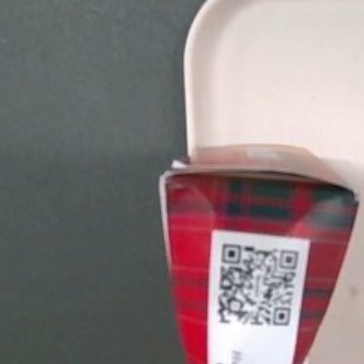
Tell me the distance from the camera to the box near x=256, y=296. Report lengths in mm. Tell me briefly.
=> The camera is 117mm from the box near x=256, y=296.
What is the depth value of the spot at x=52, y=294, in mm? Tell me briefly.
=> Depth: 270mm.
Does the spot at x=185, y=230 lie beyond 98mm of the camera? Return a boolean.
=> True
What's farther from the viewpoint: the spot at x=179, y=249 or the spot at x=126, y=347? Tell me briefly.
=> My answer is the spot at x=126, y=347.
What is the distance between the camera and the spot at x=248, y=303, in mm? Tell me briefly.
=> Roughly 117mm from the viewpoint.
